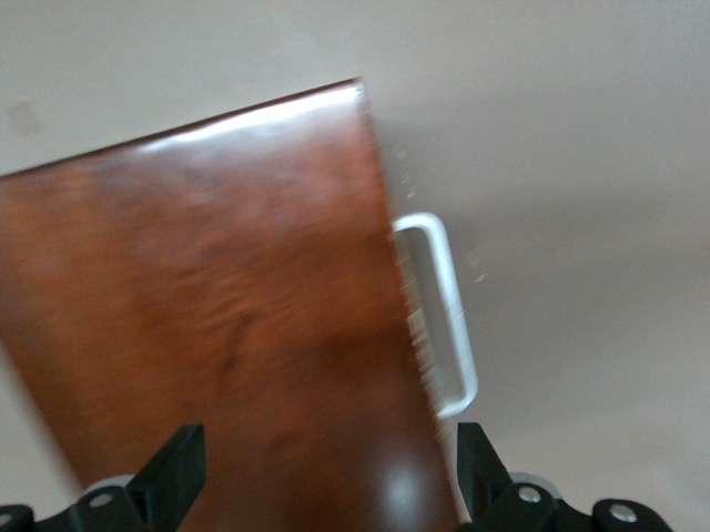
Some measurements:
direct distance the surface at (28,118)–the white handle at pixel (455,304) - 0.484 m.
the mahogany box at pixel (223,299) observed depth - 0.261 m.
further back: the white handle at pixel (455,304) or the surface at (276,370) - The white handle at pixel (455,304).
